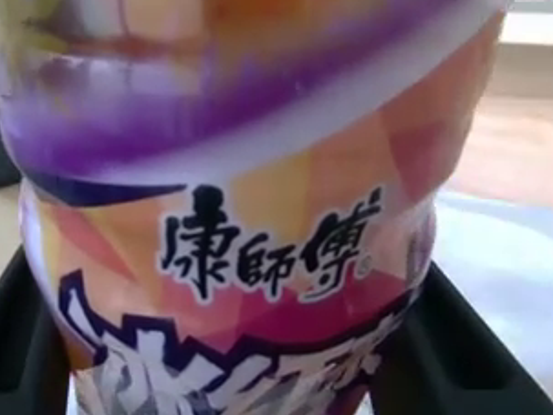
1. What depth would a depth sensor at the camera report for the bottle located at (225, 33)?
6 centimeters.
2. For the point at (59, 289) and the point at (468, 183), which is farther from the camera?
The point at (468, 183).
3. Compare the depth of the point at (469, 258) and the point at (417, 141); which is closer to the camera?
The point at (417, 141).
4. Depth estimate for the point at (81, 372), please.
9 centimeters.
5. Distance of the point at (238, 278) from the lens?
7 centimeters.
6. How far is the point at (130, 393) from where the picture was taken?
9 centimeters.
